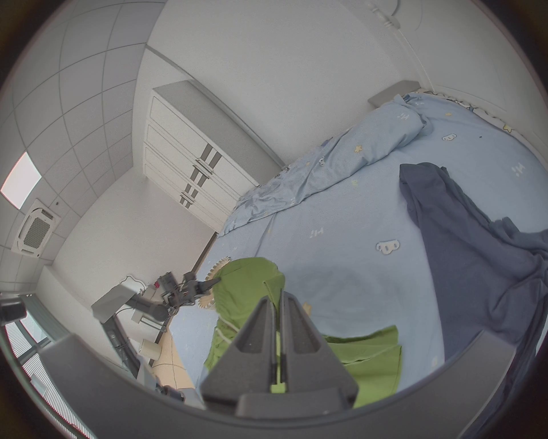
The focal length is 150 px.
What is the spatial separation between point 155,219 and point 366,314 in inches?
144.20

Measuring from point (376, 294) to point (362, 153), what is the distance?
1.549 feet

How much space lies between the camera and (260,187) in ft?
4.24

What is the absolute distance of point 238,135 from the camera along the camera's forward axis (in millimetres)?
1470

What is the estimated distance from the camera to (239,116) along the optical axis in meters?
1.44

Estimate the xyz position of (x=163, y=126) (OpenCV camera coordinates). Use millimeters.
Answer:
(-1165, -984, 1180)

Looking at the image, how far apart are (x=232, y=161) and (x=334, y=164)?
1053 millimetres

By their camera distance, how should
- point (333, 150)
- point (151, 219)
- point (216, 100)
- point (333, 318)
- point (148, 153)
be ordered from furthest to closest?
point (151, 219), point (148, 153), point (216, 100), point (333, 150), point (333, 318)

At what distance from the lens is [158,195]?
2750 millimetres

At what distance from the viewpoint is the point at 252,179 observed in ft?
4.71

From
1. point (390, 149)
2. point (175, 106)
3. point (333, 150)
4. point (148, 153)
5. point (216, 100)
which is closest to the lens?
point (390, 149)

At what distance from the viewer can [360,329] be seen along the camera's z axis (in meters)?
0.21

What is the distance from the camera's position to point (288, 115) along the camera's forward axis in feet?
4.27

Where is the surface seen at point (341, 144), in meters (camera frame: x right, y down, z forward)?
(0.309, -0.342, 0.590)

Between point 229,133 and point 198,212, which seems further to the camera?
point 198,212

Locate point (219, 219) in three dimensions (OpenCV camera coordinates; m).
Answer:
(-0.841, 0.000, 2.240)

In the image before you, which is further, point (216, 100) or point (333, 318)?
point (216, 100)

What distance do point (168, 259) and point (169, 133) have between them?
99.97 inches

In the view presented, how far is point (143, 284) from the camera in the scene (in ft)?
7.33

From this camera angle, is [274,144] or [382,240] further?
[274,144]

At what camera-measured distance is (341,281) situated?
302 mm

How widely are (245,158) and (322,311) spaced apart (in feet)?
4.83

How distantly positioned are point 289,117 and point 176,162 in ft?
4.56
